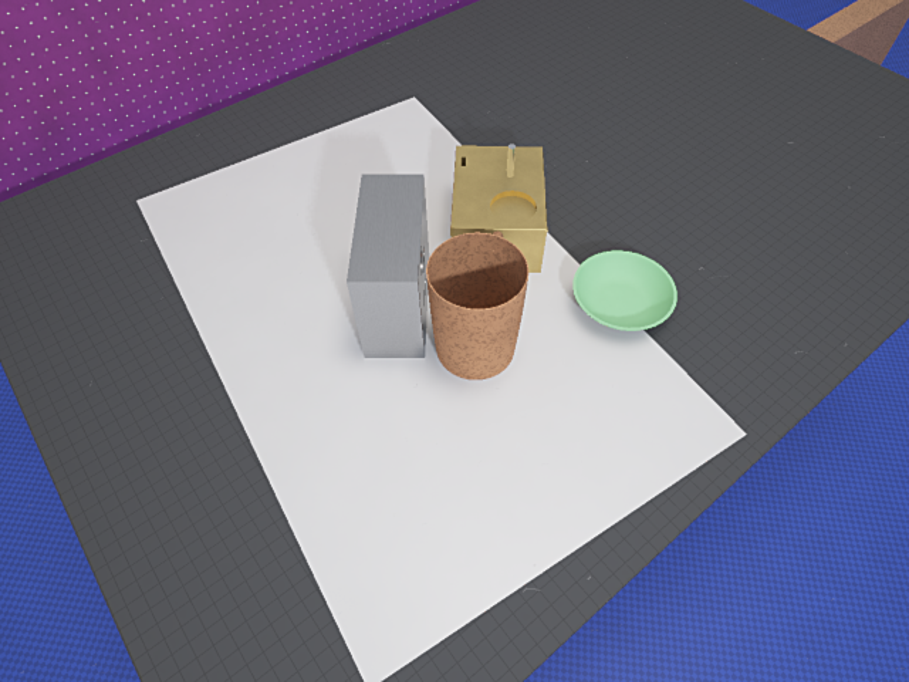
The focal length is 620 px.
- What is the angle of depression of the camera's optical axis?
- 55 degrees
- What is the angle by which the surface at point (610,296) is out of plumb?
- 90 degrees
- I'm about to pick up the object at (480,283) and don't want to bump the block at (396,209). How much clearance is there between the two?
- 0.6 centimetres
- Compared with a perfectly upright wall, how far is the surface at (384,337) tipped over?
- 0 degrees
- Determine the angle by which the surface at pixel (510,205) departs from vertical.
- 90 degrees
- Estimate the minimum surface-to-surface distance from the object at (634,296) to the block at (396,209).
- 15.1 centimetres
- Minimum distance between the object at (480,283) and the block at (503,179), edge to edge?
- 2.3 centimetres
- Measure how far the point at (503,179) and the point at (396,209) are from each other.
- 15.4 centimetres
